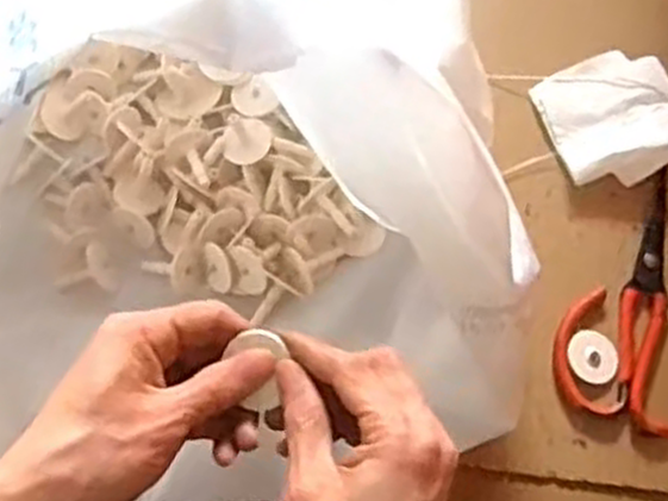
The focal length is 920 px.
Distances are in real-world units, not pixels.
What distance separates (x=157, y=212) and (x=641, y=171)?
36.0 centimetres

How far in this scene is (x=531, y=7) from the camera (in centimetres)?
72.6

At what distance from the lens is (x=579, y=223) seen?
69.3 centimetres

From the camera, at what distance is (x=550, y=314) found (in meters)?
0.672

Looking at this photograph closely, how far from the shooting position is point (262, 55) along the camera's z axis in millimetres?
444

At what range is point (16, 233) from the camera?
648 mm

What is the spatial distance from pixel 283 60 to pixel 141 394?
17.5 cm

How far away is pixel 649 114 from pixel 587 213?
0.284ft

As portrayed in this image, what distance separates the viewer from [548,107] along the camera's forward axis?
0.706 meters

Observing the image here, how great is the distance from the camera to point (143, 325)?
0.408m

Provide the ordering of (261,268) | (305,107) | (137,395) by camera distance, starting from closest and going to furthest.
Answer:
1. (137,395)
2. (305,107)
3. (261,268)

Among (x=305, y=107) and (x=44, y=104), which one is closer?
(x=305, y=107)

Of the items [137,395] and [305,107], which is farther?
[305,107]

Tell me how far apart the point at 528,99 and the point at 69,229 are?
357 mm

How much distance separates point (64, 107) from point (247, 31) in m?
0.282

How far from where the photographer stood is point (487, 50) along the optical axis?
743mm

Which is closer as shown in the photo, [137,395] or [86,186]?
[137,395]

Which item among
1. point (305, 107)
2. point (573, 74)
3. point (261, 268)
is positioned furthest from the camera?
point (573, 74)

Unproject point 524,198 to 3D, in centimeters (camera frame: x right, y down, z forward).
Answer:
(14.4, -4.0, 70.1)

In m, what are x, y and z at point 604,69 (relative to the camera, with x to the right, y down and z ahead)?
(0.207, -0.139, 0.706)

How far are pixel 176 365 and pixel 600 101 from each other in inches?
16.69

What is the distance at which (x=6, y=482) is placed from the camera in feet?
1.198

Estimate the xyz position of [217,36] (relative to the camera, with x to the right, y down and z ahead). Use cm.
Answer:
(-5.5, -10.0, 42.8)
